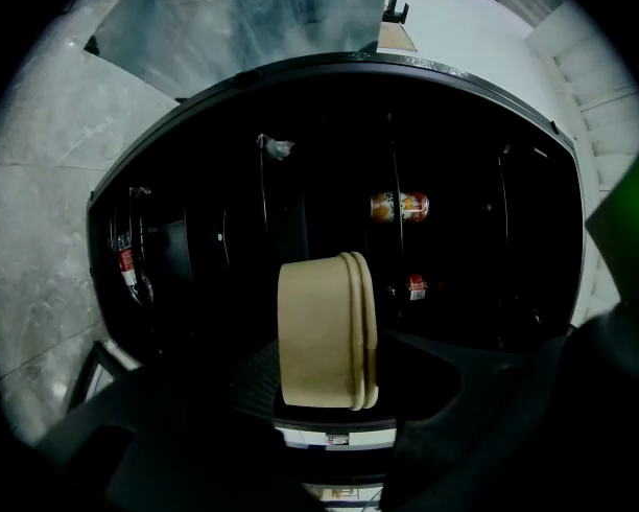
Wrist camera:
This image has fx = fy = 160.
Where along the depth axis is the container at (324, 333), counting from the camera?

It's about 7.7 centimetres away.

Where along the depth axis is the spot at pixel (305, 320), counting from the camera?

It's about 8.1 centimetres away.

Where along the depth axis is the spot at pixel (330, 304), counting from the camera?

It's about 8.1 centimetres away.

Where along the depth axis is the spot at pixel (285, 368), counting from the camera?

It's about 7.7 centimetres away.

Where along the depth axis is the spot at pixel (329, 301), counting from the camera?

It's about 8.1 centimetres away.

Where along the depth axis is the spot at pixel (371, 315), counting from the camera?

It's about 7.3 centimetres away.

